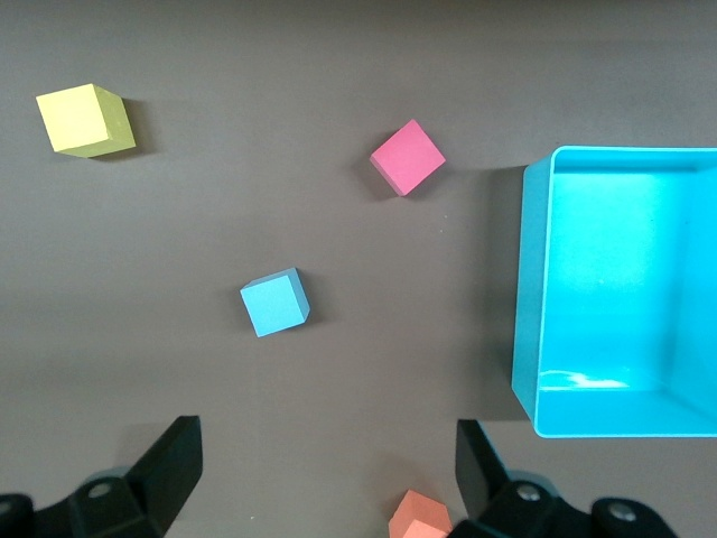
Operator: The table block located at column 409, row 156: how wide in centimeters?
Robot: roughly 6.6 cm
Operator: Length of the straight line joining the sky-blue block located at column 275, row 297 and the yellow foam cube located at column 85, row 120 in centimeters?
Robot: roughly 28.2 cm
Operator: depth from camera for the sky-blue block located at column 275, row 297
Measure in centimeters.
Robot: roughly 49.5 cm
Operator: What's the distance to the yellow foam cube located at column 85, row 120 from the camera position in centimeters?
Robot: roughly 46.8 cm
